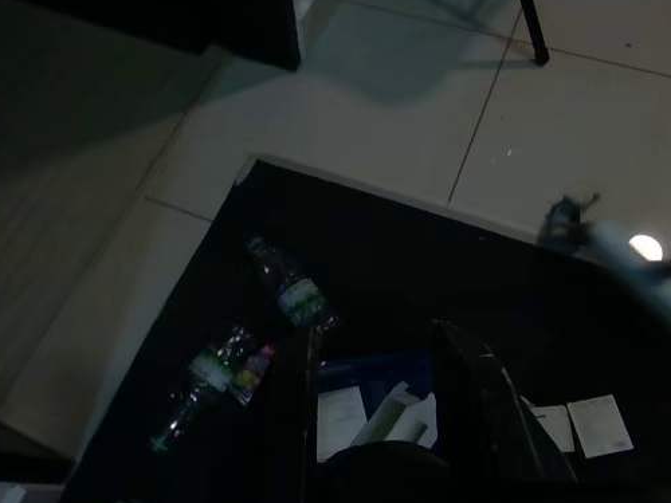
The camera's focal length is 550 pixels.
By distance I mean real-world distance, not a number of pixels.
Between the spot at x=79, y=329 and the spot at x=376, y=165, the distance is 0.54 meters.
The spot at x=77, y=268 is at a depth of 0.89 meters.
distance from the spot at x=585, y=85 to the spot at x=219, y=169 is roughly 0.66 meters
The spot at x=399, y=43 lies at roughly 1.05 meters from the camera.
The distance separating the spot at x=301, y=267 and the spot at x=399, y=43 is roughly 0.49 meters.
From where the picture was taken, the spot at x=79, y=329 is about 0.84 meters away.
